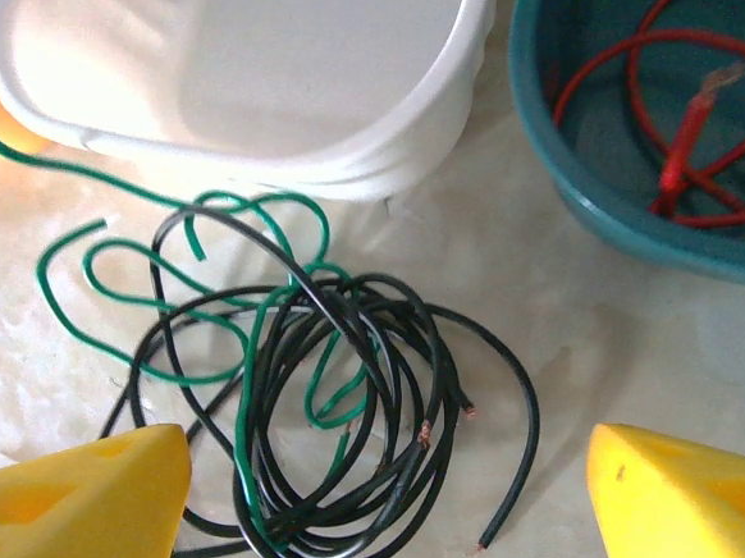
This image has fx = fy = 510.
Prompt: Which direction and how far sideways to align the fingertips with the white tray at pixel (398,127)? Use centimeters.
Response: 0.3 cm to the right

Prompt: How far must I push the gripper forward so the fingertips line up with the white tray at pixel (398,127)? Use centimeters.
Response: approximately 5.0 cm

Prompt: Tell me whether the hand should shift up or down, as the wrist camera sees it, to point at the white tray at pixel (398,127).
Response: up

